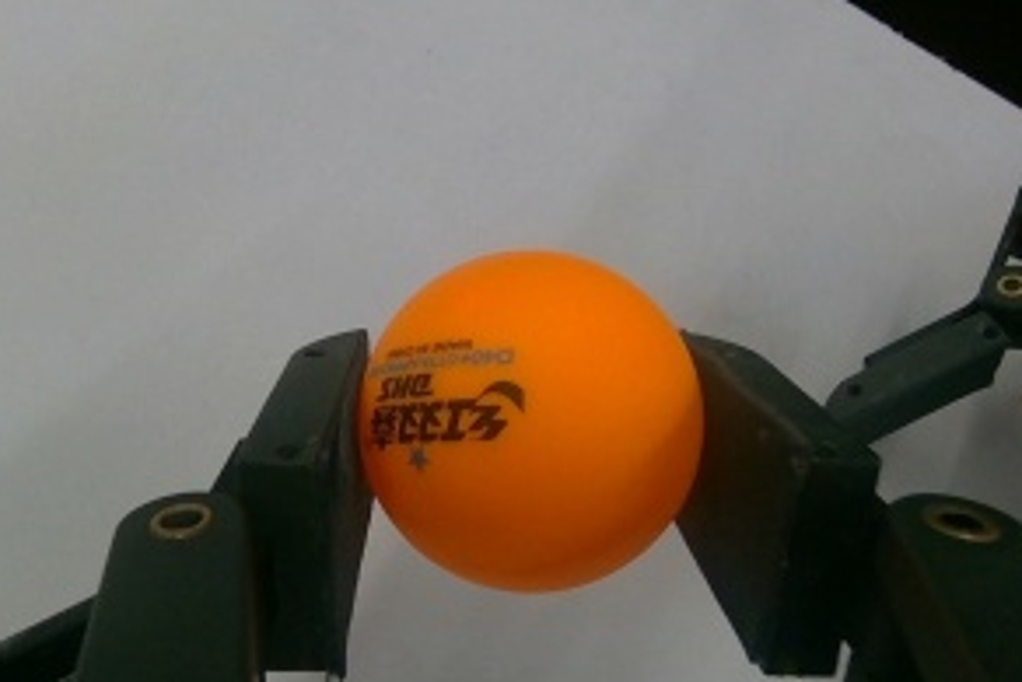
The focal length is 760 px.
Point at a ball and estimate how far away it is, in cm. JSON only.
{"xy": [530, 421], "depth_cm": 7.7}
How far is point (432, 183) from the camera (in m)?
0.202
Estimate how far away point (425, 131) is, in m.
0.210
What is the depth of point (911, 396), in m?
0.152
